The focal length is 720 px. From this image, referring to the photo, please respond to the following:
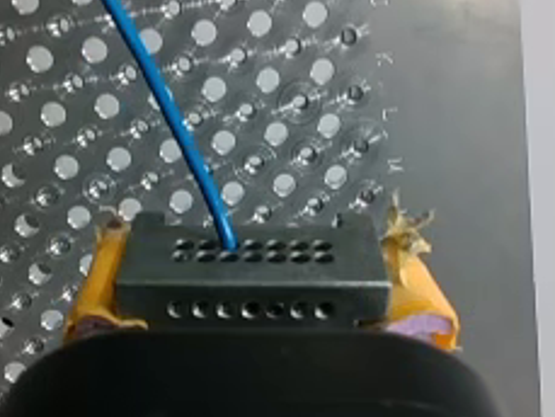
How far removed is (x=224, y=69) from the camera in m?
0.264

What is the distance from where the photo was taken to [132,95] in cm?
26.5

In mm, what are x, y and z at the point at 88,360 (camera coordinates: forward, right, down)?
(81, -21, 17)

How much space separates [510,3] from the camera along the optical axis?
26.3cm

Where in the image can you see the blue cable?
[153,83]

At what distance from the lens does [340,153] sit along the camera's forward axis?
0.904 feet

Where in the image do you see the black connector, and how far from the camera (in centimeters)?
(241,270), 11.7 centimeters

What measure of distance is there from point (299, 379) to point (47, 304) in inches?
8.97

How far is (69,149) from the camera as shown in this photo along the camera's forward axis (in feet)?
0.883

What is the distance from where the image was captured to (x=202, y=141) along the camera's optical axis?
0.271 metres

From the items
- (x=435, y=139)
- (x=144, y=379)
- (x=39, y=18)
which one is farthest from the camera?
(x=435, y=139)

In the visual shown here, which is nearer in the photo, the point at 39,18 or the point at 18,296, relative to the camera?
the point at 39,18

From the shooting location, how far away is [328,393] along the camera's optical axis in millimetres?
77

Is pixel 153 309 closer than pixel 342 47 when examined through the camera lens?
Yes

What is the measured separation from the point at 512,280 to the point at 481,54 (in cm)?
9.1

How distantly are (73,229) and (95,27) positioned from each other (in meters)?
0.076

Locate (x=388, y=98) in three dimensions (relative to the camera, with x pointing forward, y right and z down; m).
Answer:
(0.271, 0.041, -0.041)

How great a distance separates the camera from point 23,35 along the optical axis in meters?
0.257
